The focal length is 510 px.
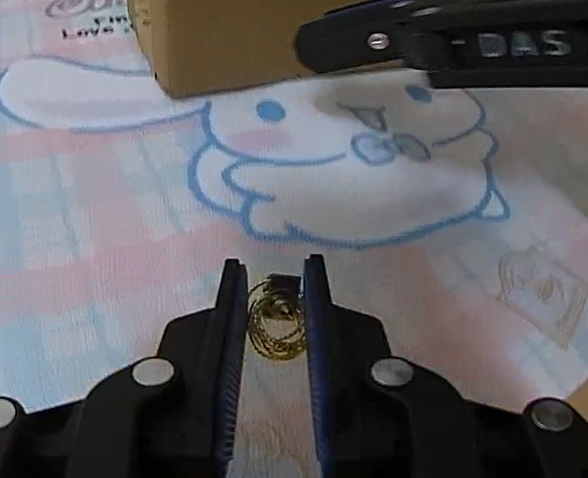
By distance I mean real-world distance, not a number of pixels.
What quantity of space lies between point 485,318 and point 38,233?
17.1 centimetres

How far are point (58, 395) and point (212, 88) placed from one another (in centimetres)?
16.7

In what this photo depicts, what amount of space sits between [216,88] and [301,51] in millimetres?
91

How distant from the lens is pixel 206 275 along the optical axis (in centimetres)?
18.1

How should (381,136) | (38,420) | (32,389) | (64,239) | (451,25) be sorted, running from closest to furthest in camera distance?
(38,420), (451,25), (32,389), (64,239), (381,136)

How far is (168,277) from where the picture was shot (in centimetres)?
17.8

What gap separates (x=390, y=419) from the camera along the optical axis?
0.257 feet

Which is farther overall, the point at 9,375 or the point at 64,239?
the point at 64,239

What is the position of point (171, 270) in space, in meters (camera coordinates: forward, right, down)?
(0.180, -0.044, 0.012)

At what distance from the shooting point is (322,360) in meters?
0.089

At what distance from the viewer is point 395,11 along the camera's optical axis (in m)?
0.135

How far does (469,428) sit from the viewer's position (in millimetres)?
70

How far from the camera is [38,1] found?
0.309 m

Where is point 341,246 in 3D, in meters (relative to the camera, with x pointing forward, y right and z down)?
(0.198, 0.018, 0.003)

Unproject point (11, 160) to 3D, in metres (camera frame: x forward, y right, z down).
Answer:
(0.203, -0.127, -0.031)

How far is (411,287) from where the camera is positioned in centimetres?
18.7

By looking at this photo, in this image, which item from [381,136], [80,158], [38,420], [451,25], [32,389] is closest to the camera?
[38,420]

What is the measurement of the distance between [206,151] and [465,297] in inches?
5.01

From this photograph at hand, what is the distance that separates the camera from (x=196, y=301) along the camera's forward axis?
0.173 meters

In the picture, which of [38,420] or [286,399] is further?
[286,399]

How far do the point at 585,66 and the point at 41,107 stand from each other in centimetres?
23.7

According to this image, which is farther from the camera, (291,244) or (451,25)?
(291,244)

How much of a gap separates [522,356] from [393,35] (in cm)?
12.1
